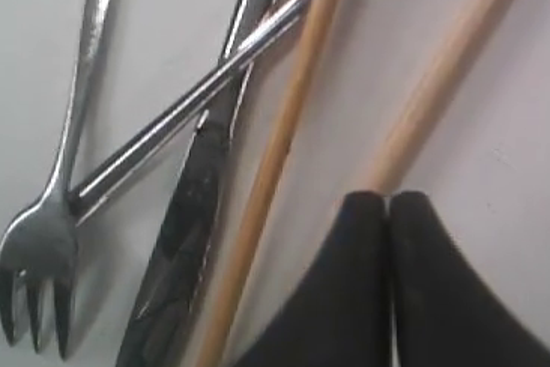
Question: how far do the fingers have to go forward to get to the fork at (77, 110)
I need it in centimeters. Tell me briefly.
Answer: Looking down the gripper's axis, the fingertips are behind the fork at (77, 110) by 10.0 cm.

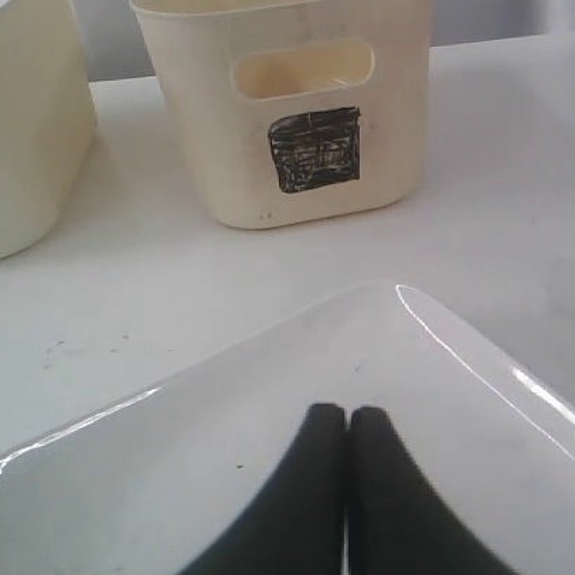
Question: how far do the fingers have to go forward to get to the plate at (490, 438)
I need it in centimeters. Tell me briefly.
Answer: Looking down the gripper's axis, the fingertips are behind the plate at (490, 438) by 16.9 cm.

